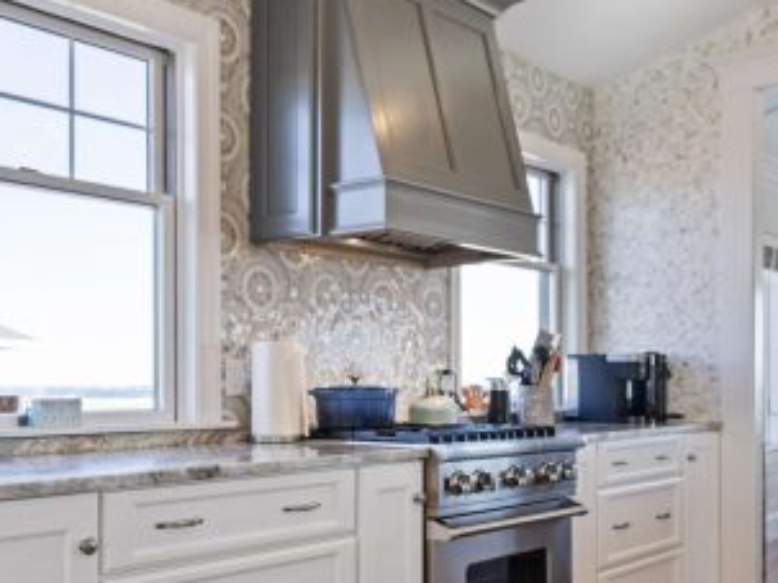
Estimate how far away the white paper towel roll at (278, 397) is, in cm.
303.5
